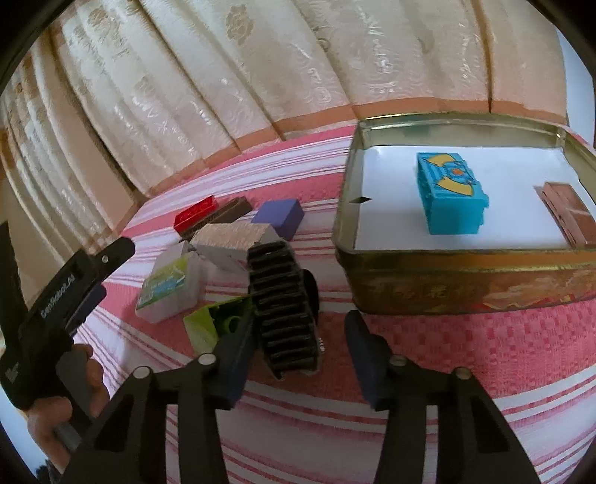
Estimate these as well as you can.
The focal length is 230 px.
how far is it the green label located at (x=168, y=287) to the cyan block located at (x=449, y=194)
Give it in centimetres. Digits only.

22.9

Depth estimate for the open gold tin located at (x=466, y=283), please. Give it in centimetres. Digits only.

8.6

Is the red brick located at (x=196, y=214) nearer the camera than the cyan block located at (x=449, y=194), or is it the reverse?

cyan block

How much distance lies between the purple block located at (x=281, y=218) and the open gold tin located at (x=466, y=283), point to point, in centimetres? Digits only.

15.0

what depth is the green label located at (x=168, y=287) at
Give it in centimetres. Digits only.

18.0

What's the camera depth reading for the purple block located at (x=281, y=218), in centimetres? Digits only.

19.4

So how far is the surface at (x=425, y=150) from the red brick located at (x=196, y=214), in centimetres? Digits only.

28.3

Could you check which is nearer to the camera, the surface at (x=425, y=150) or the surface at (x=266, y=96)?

surface at (x=425, y=150)

